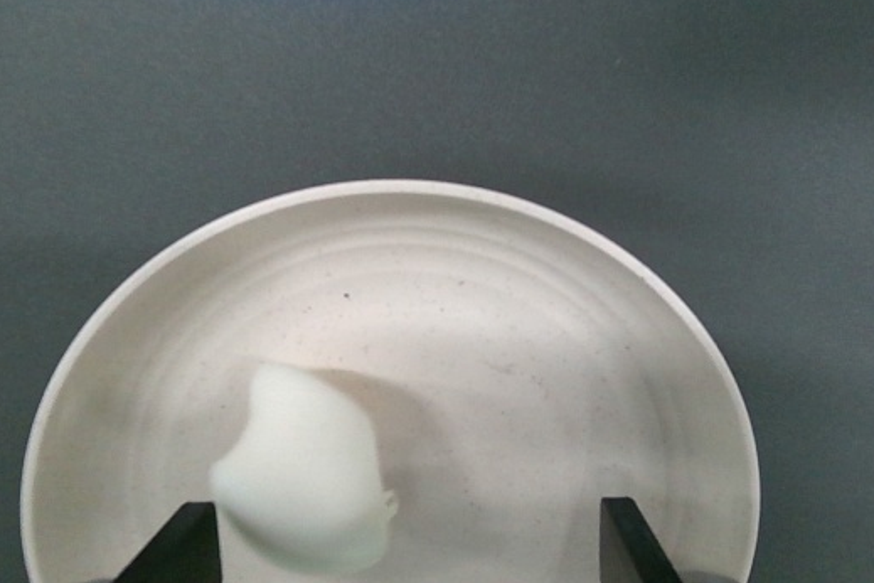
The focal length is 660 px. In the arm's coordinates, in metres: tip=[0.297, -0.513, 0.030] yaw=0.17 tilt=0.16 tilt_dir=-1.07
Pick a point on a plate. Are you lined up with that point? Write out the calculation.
Plate: at (536, 379)
Where the gripper would land: (413, 471)
Gap right in the picture: about 0.037 m
Gap up in the picture: about 0.029 m
Picture right, in the arm's axes = (cos(yaw), sin(yaw)) = (cos(0.17), sin(0.17)) = (0.986, 0.169)
Picture up, in the arm's axes = (-sin(yaw), cos(yaw)) = (-0.169, 0.986)
Move = gap right * picture right + gap up * picture up = 0.037 * (0.986, 0.169) + 0.029 * (-0.169, 0.986) = (0.032, 0.035) m
Goal = tip + move = (0.297, -0.513) + (0.032, 0.035) = (0.329, -0.478) m
Length of the move = sqrt(0.032^2 + 0.035^2) = 0.047 m
Lined up (within 0.02 m)? 0.047 >= 0.02, so no
